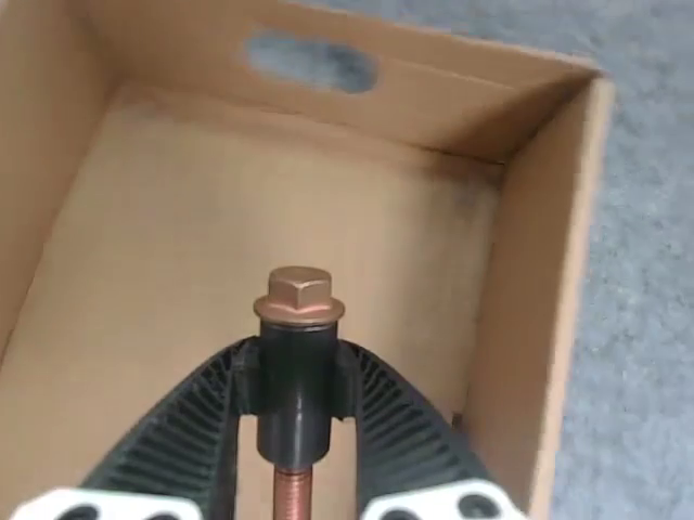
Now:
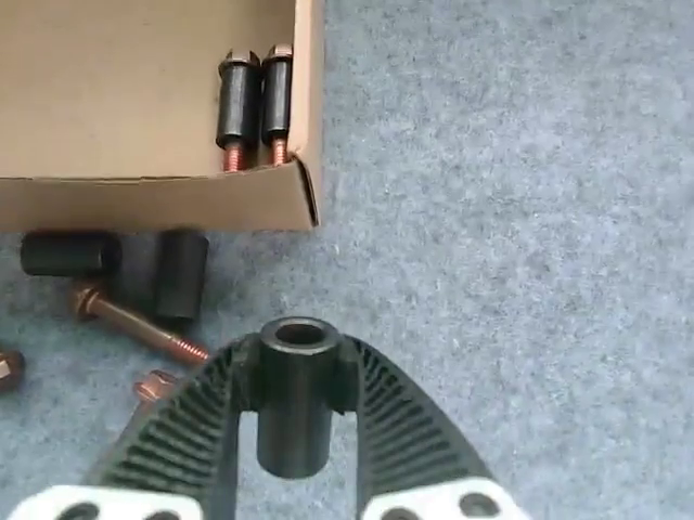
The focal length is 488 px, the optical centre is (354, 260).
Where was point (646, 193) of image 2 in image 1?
out of view
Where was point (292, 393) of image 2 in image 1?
moved
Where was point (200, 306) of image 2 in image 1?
out of view
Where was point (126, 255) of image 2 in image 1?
out of view
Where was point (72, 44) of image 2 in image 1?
[174, 290]
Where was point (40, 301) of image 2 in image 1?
out of view
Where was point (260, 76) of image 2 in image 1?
hidden
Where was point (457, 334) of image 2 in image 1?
out of view
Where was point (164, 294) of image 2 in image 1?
out of view
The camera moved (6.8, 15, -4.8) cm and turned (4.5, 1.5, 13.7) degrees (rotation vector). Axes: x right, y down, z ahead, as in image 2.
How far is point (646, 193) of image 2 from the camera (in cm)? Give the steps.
Same point in image 1: out of view, so can't triangulate
Estimated depth ~ 21.0 cm
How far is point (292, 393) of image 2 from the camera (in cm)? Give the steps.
Same point in image 1: it moved, so can't triangulate
Estimated depth ~ 11.4 cm
